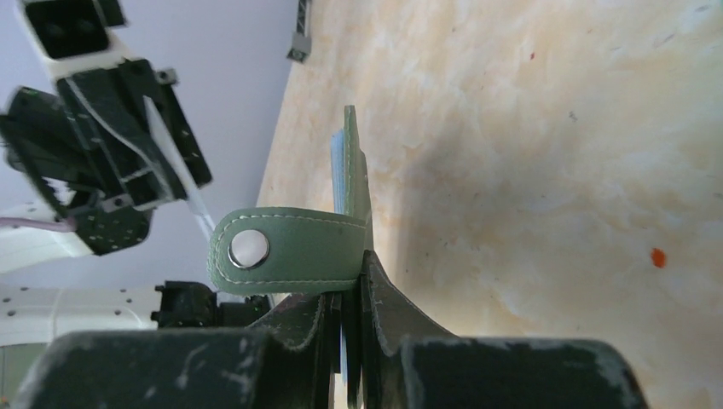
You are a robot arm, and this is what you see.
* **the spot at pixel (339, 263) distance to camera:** 0.102 metres
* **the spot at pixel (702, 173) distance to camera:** 0.129 metres
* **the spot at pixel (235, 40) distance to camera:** 0.658 metres
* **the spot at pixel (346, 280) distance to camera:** 0.103 metres
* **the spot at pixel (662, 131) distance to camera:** 0.142 metres
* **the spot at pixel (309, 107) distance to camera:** 0.542 metres
